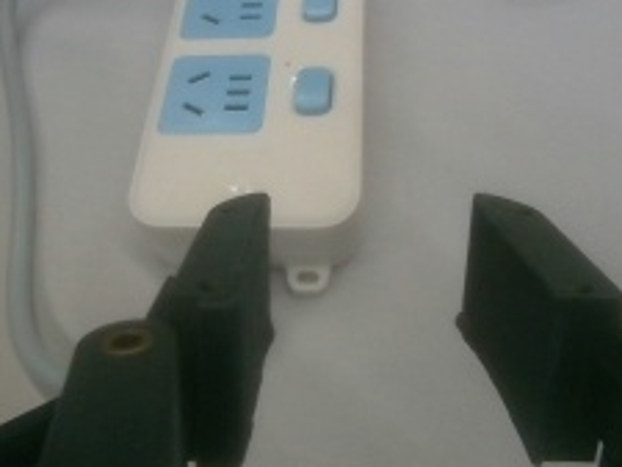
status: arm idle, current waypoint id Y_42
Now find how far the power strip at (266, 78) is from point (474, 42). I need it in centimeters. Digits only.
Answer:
9.3
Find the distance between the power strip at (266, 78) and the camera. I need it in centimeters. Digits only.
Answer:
19.9
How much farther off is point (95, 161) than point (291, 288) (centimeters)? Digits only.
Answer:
3.3
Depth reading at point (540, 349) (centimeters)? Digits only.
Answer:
7.6
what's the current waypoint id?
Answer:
the current waypoint id is Y_42.
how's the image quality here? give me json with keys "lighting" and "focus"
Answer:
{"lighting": "dim", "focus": "slightly soft"}
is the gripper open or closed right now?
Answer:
it's open
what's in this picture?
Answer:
a white power strip with light blue sockets and switches lies on a pale surface, with a grey cable to its left and two dark gripper fingers in front.
